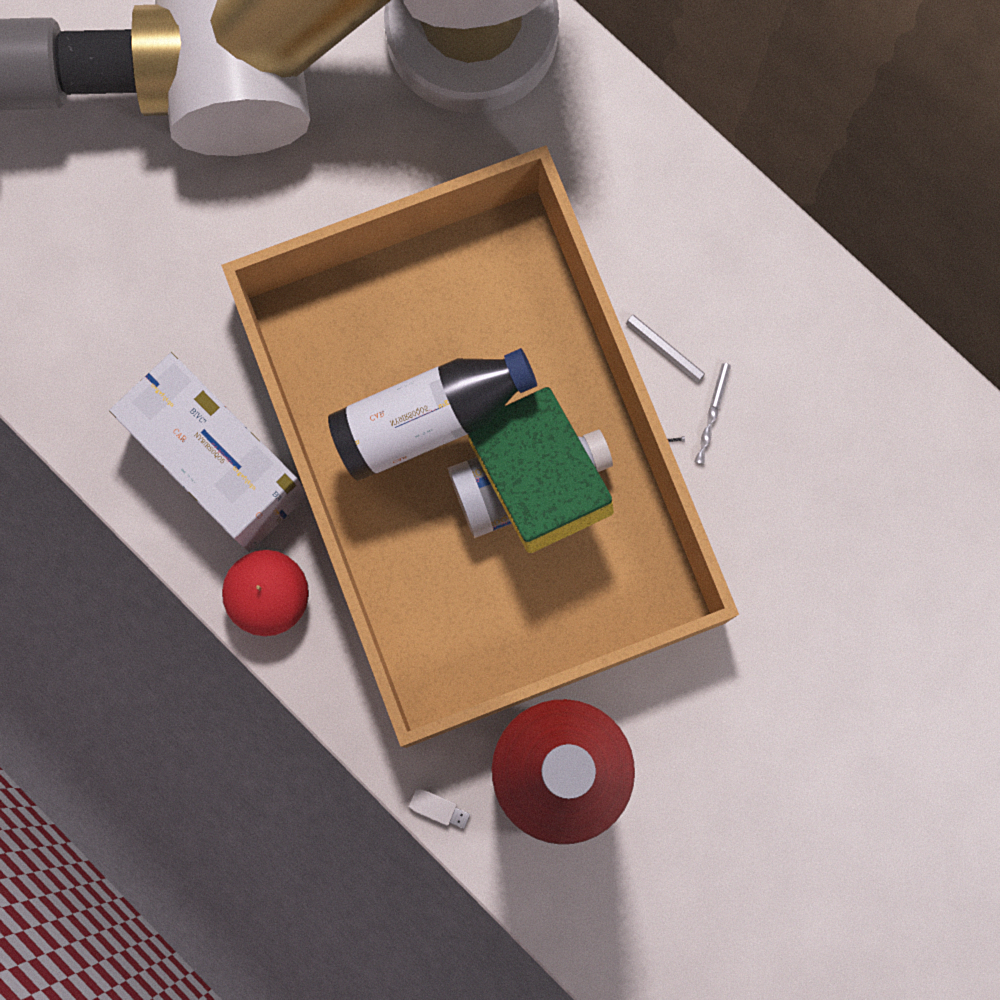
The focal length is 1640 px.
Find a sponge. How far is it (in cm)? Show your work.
Location: (541, 471)
Endpoints: (496, 493), (583, 447)
Span in the image = √((583 − 496)² + (493 − 447)²) = 98 px
Actual span ≈ 7.2 cm
Depth = focal length × actual span / span in the image = 1640 × 7.2 / 98 = 120.5 cm
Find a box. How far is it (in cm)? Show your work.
Location: (209, 452)
Endpoints: (139, 382), (280, 522)
Span in the image = √((280 − 139)² + (522 − 382)²) = 199 px
Actual span ≈ 14.7 cm
Depth = focal length × actual span / span in the image = 1640 × 14.7 / 199 = 121.1 cm
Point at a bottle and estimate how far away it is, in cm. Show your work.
Location: (426, 411)
Endpoints: (337, 450), (530, 366)
Span in the image = √((530 − 337)² + (450 − 366)²) = 210 px
Actual span ≈ 15.0 cm
Depth = focal length × actual span / span in the image = 1640 × 15.0 / 210 = 117.1 cm
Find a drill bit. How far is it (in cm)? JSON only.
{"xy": [713, 410], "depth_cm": 127.3}
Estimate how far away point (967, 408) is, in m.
1.280
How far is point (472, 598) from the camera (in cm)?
125.2
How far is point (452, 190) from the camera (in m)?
1.230
